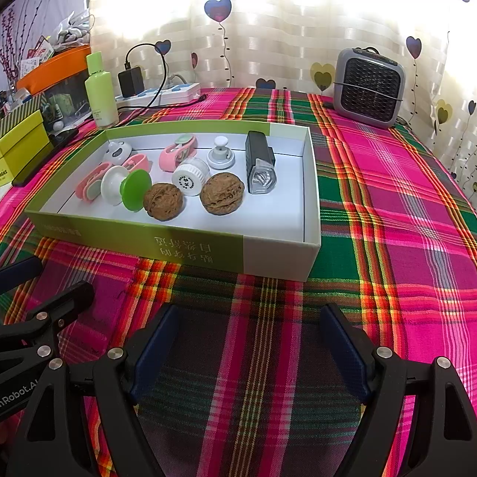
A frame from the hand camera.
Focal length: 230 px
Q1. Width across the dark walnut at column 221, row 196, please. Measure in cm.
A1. Somewhere near 2.8 cm.

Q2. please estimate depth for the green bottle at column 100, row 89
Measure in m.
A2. It's about 0.249 m away.

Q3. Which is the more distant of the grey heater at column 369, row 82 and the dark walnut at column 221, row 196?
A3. Looks like the grey heater.

